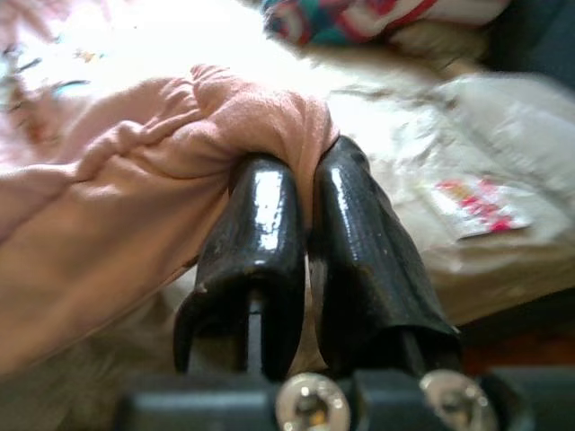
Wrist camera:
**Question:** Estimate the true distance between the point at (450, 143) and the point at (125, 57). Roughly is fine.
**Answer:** 83 cm.

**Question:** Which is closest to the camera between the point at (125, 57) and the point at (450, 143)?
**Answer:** The point at (125, 57).

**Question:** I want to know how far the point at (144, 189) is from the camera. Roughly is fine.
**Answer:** 11 cm.

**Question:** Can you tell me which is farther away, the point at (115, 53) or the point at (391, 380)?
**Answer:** The point at (115, 53).

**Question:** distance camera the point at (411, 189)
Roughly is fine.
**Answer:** 79 cm.

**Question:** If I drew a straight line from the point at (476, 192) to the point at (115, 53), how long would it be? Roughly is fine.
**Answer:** 86 cm.

